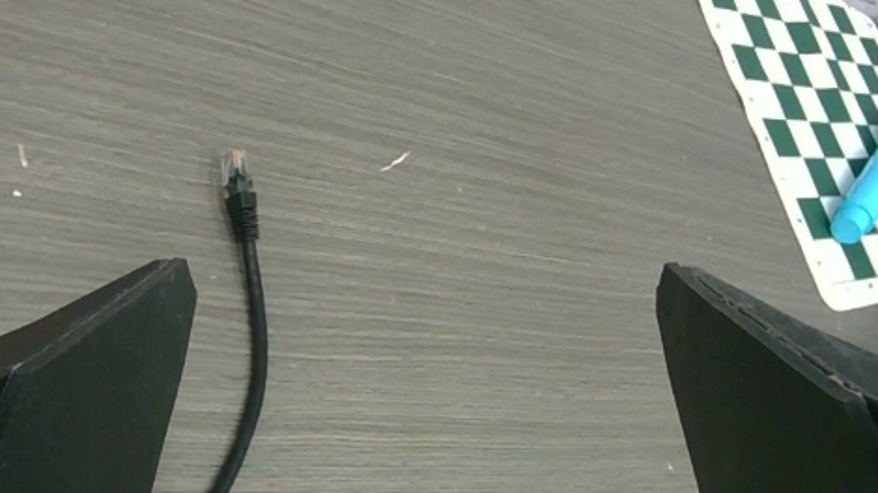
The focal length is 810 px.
The side offset from the fingertips to the black power lead at (236, 172) works out to 8.9 cm left.
The gripper's remaining advance to be level with the black power lead at (236, 172) is 16.0 cm.
